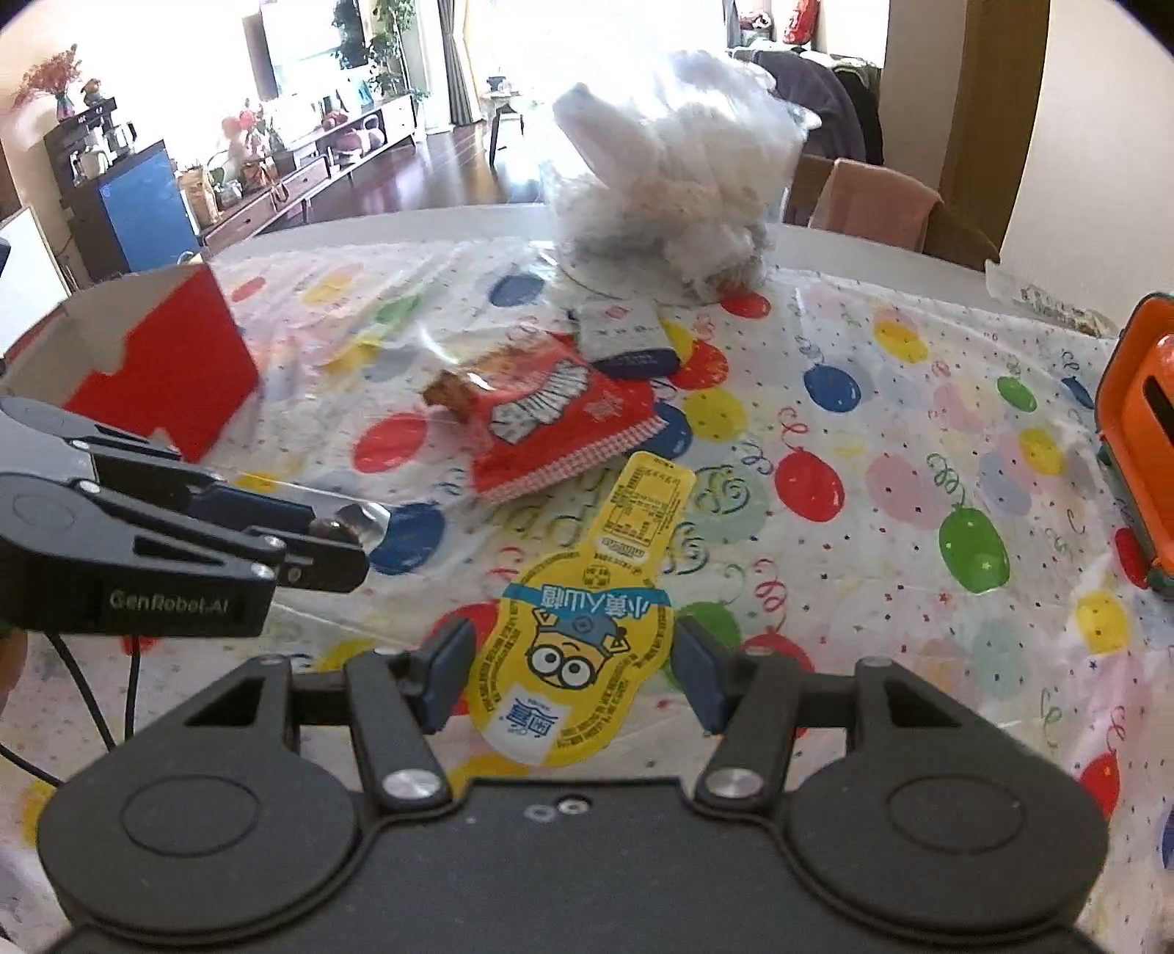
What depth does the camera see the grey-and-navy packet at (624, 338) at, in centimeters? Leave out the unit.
33.7
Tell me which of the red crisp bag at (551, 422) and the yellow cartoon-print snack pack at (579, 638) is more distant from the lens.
red crisp bag
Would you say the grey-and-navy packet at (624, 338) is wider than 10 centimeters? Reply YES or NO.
NO
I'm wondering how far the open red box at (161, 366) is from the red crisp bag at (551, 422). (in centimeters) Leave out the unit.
25.5
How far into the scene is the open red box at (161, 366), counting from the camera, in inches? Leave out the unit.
10.5
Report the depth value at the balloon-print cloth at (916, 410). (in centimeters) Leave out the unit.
30.7
